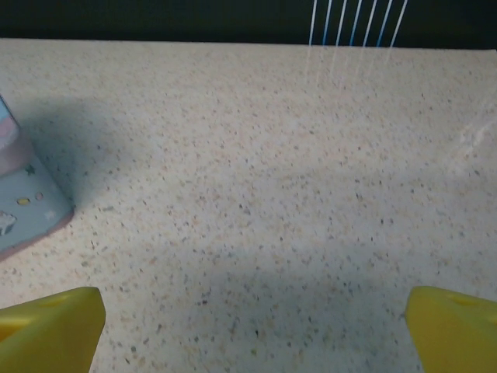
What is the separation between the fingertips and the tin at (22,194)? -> 16.4cm
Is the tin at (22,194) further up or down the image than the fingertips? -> up
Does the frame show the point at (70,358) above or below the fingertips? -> below
